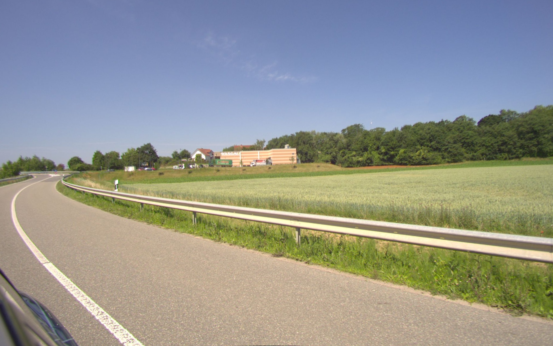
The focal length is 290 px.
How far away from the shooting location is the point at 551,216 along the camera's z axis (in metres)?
9.13

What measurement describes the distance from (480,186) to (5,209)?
2946cm

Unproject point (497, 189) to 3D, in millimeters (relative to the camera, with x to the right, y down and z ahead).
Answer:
(15107, 1153, 19244)

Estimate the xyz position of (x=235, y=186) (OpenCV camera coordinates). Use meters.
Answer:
(-4.65, 1.72, 36.46)

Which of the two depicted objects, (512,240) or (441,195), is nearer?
(512,240)

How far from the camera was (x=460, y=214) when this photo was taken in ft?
35.3

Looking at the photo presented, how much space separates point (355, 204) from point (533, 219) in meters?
6.18

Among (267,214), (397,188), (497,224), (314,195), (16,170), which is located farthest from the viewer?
(16,170)

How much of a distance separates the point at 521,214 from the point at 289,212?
9.51 metres

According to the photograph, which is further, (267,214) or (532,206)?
(267,214)

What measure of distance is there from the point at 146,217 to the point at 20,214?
20.3 ft

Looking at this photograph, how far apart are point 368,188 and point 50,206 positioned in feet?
68.8

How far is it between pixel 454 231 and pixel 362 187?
1386 cm

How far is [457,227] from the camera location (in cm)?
1030

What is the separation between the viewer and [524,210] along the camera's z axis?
32.8 feet

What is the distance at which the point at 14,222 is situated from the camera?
971 centimetres

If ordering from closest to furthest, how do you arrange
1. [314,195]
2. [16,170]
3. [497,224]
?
[497,224] < [314,195] < [16,170]

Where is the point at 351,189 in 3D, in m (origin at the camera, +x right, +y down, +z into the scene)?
(6.37, 1.32, 23.07)

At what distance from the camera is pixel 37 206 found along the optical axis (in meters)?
15.0

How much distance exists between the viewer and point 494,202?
11.7m

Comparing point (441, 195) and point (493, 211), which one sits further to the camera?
point (441, 195)

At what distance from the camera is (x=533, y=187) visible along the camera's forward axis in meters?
18.8

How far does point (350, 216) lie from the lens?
511 inches
